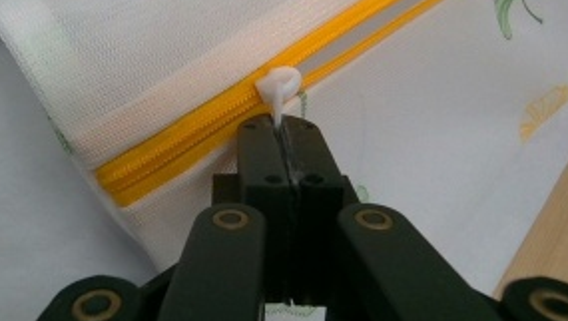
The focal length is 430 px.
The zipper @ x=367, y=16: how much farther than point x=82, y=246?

0.048 metres behind.

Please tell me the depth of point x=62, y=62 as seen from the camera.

It's 0.086 metres away.

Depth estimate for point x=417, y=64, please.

That's 0.187 metres.

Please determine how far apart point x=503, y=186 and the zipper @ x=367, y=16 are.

Roughly 0.111 metres.

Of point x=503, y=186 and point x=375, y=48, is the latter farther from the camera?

nope

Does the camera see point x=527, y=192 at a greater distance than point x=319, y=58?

yep

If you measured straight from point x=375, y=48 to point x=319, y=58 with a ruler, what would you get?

~0.035 metres

